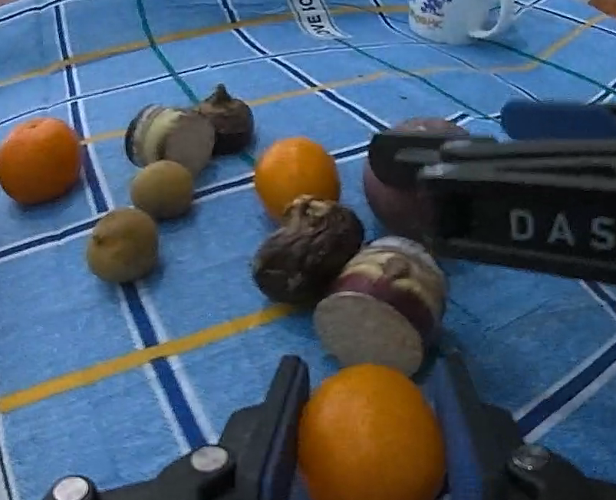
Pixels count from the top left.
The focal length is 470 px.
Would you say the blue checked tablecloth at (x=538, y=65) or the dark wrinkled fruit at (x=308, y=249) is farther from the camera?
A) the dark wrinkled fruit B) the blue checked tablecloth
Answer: B
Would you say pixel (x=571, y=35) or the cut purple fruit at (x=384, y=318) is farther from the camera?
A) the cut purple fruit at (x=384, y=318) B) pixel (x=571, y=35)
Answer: B
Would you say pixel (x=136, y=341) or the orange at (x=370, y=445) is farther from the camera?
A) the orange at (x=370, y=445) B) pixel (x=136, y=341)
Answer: B
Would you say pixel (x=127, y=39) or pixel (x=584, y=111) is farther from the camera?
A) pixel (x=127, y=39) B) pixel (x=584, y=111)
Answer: A
